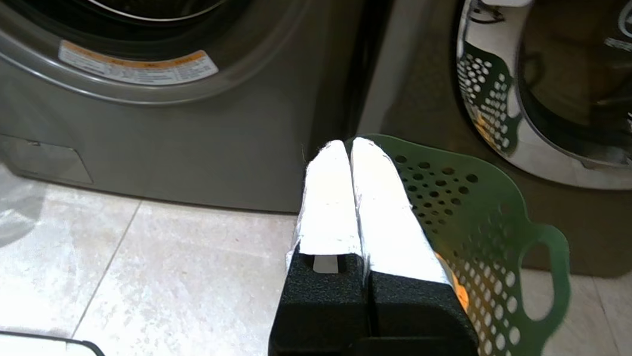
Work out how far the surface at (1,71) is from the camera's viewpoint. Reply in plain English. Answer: Approximately 59.0 centimetres.
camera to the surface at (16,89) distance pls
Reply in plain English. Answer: Maybe 61.8 centimetres.
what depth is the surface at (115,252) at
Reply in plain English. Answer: Approximately 76.3 centimetres.
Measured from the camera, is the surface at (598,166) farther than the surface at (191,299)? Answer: no
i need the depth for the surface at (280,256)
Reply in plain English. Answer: Roughly 80.3 centimetres.
